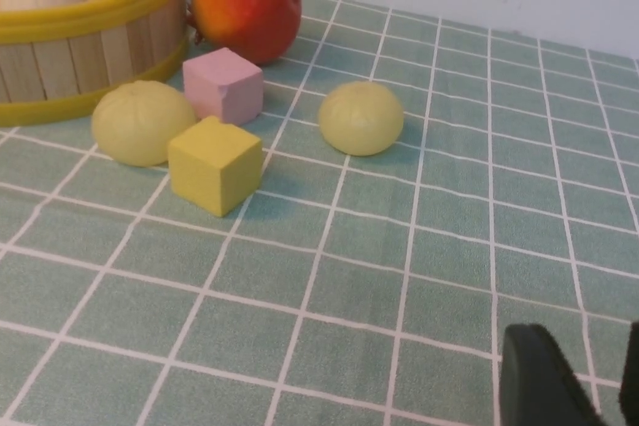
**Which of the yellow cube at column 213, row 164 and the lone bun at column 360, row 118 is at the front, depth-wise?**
The yellow cube is closer to the camera.

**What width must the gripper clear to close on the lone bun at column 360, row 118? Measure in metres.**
Probably around 0.056 m.

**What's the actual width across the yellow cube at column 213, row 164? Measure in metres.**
Close to 0.055 m.

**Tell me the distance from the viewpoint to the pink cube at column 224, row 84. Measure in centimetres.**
34.2 cm from the camera.

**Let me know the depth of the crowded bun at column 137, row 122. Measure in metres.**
Roughly 0.311 m.

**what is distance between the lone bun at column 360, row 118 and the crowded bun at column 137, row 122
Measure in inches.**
roughly 5.1 in

